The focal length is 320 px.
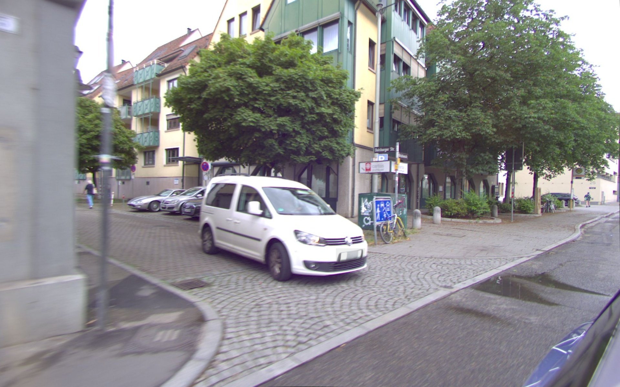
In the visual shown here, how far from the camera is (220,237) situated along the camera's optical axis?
6810 millimetres

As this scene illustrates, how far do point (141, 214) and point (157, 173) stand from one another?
11708 mm

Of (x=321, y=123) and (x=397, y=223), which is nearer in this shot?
(x=397, y=223)

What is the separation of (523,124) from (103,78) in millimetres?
18557

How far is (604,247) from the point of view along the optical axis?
922 centimetres

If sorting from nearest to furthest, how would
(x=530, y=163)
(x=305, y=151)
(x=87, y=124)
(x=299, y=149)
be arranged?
1. (x=299, y=149)
2. (x=305, y=151)
3. (x=530, y=163)
4. (x=87, y=124)

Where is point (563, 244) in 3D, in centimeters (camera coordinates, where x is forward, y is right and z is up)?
(968, 777, -158)

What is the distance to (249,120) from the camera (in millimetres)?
10337

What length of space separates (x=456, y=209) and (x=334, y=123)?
769 cm

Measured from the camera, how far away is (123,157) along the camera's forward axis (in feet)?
78.7

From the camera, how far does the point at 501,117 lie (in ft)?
48.1

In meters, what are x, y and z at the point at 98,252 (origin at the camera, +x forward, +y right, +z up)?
(6.88, -4.46, -1.29)

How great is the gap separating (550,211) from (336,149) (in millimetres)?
20406

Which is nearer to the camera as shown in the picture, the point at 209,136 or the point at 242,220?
the point at 242,220

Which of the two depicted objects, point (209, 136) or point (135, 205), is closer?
point (209, 136)

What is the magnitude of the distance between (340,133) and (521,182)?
1747 inches

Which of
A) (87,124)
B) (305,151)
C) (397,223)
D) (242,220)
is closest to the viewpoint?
(242,220)

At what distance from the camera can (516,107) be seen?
1343cm

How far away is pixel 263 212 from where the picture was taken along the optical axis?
5.74 m

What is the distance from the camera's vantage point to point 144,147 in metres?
28.5

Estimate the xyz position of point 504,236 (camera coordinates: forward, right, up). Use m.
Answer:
(10.65, 6.60, -1.49)

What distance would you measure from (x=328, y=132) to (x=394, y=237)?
15.1 ft

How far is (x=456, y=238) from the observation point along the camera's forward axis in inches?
397
